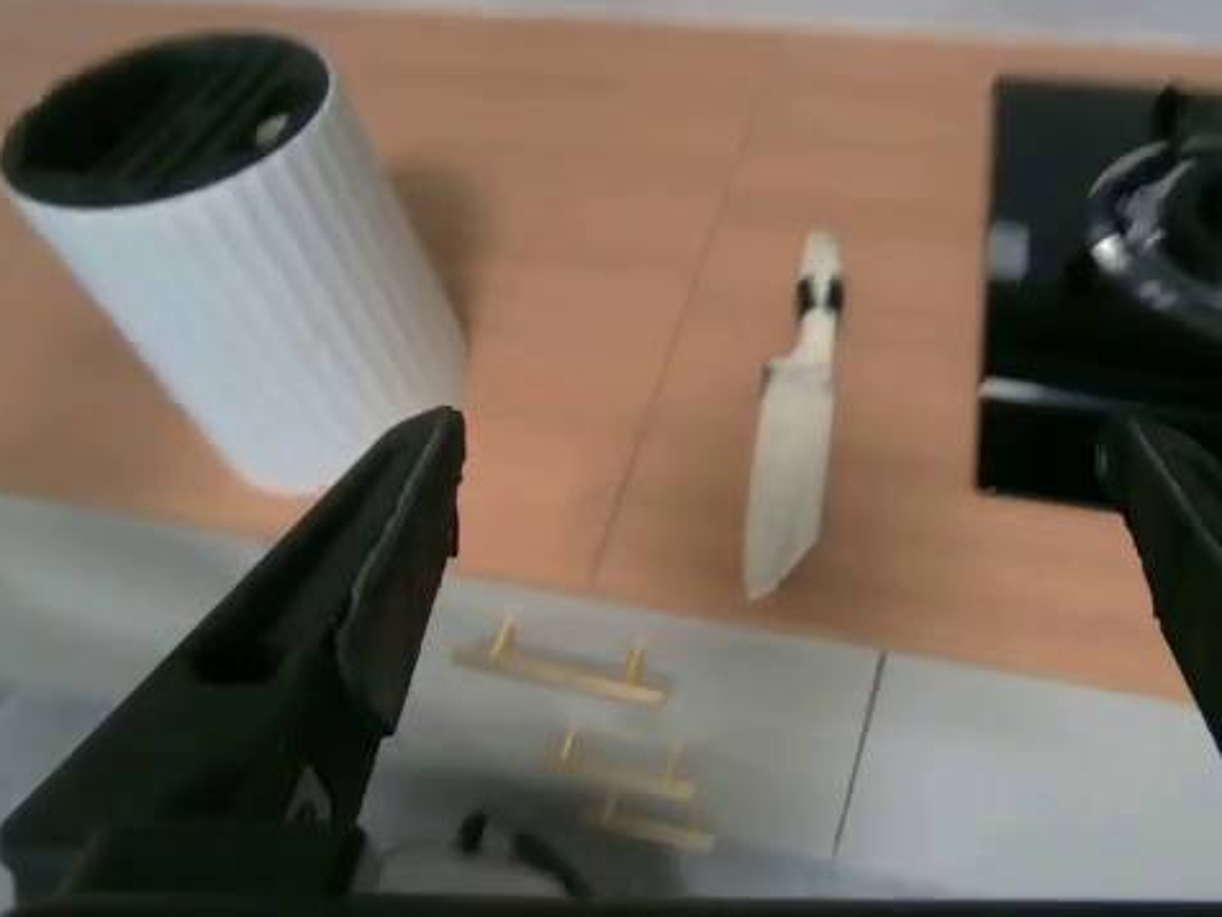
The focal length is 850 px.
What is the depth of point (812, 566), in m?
0.444
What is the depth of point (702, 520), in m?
0.461
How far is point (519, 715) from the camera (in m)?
0.809
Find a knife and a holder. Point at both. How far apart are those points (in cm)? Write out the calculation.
Knife: pixel (784, 494), depth ≈ 45.3 cm
Holder: pixel (232, 250), depth ≈ 36.4 cm
Gap in the image plane ≈ 26.8 cm
Depth gap = 45.3 − 36.4 = 8.9 cm
Distance = √(gap in the image plane² + depth gap²) = √(26.8² + 8.9²) = 28.2 cm
